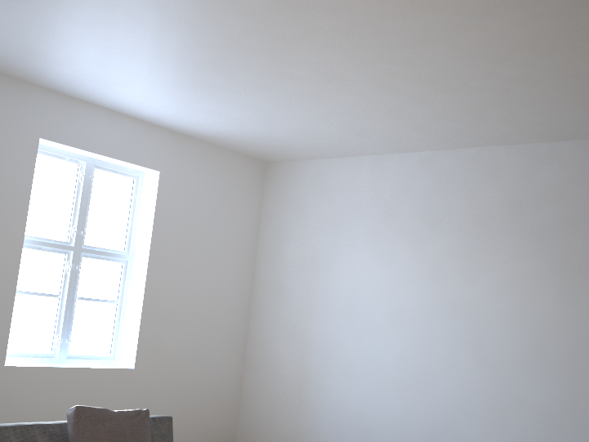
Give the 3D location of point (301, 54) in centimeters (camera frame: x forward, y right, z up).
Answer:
(421, 4, 97)

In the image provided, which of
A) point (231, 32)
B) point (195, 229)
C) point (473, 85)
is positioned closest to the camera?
point (231, 32)

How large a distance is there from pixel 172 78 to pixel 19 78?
125 centimetres

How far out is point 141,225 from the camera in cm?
634

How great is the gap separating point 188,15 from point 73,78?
1655 millimetres

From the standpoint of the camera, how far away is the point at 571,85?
432 cm

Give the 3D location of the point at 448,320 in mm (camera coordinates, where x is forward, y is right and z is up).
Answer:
(5870, 1217, -792)

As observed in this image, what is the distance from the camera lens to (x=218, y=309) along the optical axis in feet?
22.5

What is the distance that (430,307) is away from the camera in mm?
5989

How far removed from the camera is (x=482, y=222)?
582cm

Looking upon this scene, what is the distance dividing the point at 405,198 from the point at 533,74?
2227mm

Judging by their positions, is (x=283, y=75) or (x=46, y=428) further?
(x=283, y=75)

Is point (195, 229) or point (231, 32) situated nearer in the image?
point (231, 32)

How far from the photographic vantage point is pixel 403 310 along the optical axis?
6134 millimetres

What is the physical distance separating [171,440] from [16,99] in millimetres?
3034

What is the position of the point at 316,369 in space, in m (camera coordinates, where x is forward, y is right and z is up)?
(6.59, 0.20, -1.34)

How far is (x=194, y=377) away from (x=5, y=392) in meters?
1.88

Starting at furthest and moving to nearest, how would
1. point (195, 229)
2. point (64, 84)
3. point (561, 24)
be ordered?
point (195, 229) → point (64, 84) → point (561, 24)

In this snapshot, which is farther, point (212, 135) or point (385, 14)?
point (212, 135)

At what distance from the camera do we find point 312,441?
649 centimetres

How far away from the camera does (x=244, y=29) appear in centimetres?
390

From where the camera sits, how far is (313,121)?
222 inches

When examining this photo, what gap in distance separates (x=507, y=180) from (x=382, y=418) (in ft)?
7.17
